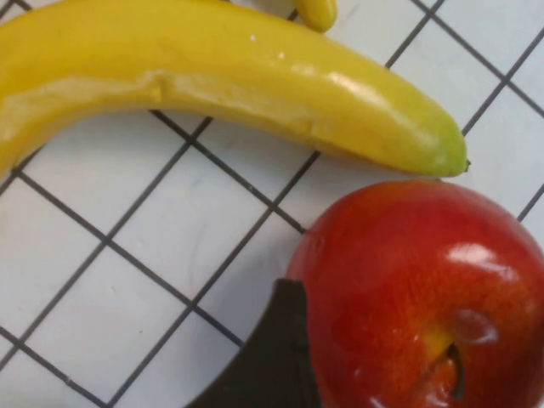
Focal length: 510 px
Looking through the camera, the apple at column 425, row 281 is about 13.0 cm away.
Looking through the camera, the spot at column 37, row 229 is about 18.9 cm away.
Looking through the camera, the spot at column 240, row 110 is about 16.5 cm away.
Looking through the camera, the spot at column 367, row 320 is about 13.0 cm away.
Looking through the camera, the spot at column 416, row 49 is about 20.6 cm away.
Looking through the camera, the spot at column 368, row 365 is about 13.0 cm away.
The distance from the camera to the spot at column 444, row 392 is 13.4 cm.
